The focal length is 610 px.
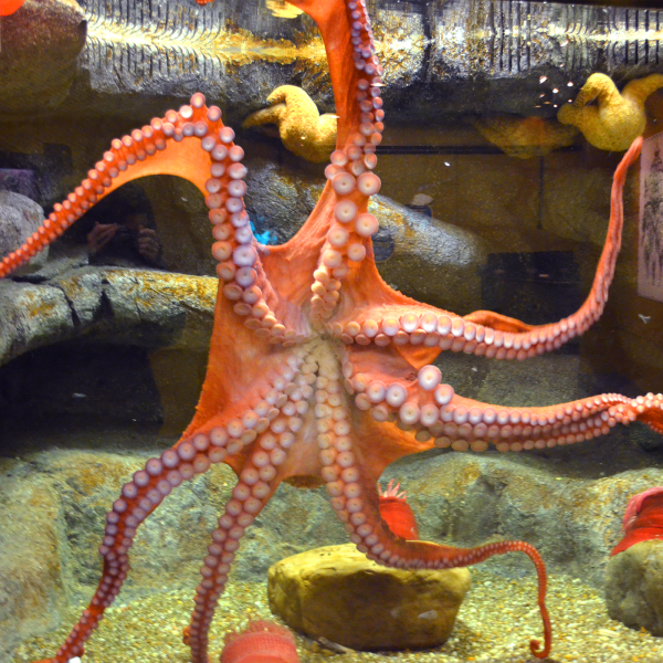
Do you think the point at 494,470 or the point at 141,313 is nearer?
the point at 141,313

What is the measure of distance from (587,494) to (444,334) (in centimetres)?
71

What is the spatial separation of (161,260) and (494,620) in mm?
1018

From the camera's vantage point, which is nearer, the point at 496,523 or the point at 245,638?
the point at 245,638

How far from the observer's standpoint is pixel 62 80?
1100mm

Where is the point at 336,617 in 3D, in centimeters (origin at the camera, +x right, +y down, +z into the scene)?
(1, 57, 123)

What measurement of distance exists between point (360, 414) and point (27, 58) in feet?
2.76

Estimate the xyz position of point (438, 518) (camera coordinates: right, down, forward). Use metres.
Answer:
(0.25, 0.43, 1.41)

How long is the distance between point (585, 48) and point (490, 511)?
1.08 meters

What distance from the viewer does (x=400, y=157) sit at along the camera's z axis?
122cm

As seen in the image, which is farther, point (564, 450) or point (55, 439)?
point (564, 450)

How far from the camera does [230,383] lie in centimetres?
112

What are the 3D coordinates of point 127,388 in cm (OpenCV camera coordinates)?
(-40, 11, 121)

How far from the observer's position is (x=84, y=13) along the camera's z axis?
3.58 feet

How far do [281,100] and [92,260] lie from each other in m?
0.49

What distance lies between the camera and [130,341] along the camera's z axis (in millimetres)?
1250

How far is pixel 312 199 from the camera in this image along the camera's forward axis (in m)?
1.22

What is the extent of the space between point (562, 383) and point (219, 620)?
0.86 meters

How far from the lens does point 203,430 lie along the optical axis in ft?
3.50

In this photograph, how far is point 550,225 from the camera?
4.34 feet

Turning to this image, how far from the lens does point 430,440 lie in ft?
3.60
